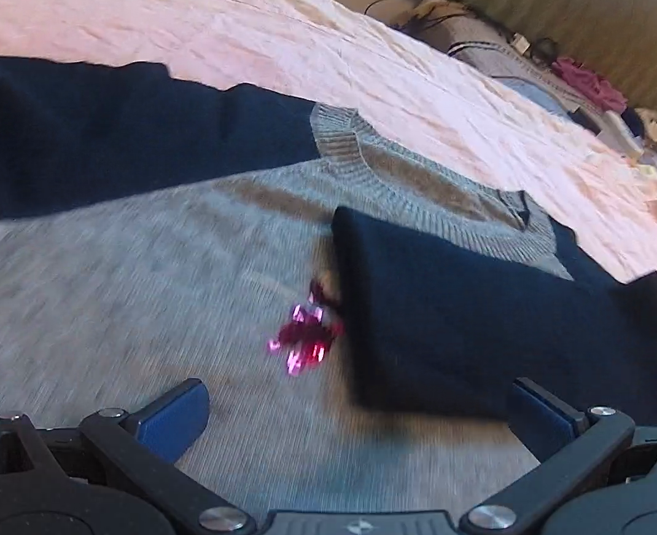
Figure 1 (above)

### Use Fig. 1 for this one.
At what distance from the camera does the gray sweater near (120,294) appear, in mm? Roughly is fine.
158

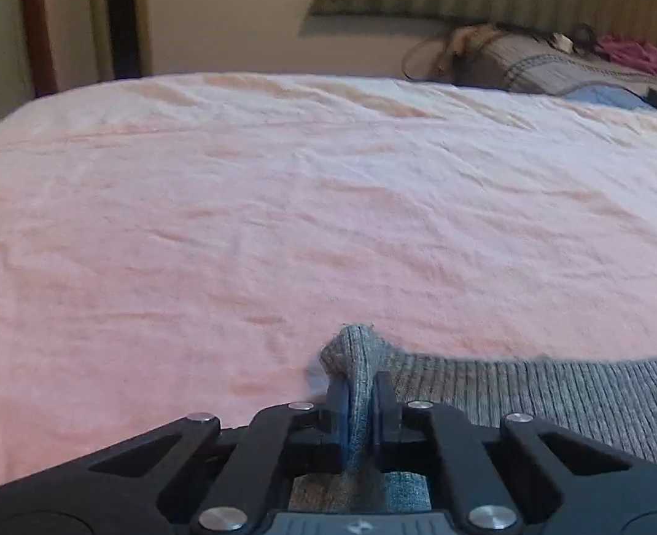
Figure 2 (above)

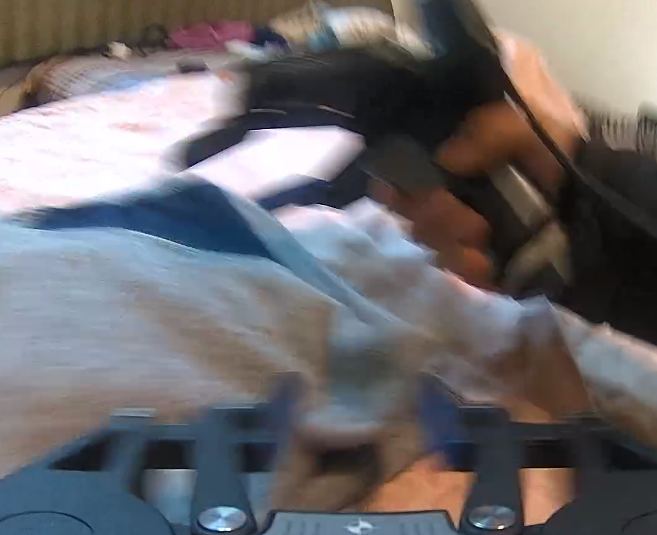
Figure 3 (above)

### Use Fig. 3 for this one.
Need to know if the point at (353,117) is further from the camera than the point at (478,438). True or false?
True

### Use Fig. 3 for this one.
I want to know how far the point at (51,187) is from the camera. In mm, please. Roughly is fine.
361

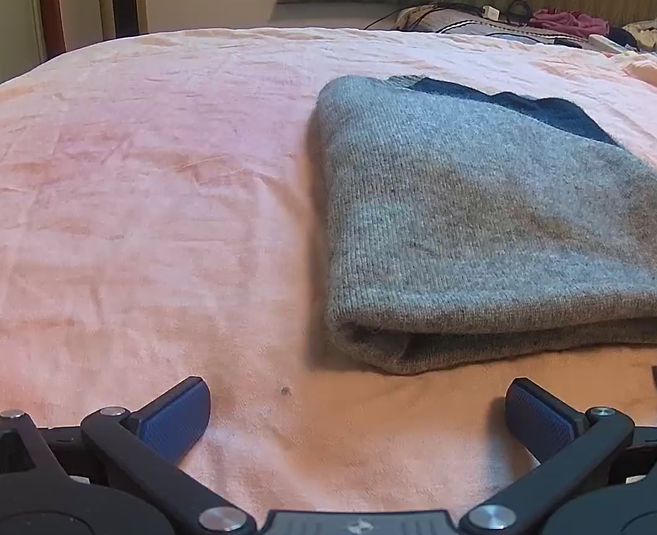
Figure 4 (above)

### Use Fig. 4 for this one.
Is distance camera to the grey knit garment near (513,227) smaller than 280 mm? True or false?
True

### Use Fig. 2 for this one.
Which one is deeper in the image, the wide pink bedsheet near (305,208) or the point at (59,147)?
point at (59,147)

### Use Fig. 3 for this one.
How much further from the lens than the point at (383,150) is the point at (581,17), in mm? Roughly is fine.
1363

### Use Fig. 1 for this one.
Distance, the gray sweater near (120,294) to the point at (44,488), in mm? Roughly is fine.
106

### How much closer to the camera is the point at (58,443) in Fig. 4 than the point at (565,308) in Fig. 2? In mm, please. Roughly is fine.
134

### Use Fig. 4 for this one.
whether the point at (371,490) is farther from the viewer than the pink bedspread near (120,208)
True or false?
False

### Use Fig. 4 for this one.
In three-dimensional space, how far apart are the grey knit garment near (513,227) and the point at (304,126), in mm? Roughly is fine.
198

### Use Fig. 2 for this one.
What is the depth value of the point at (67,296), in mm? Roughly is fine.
211

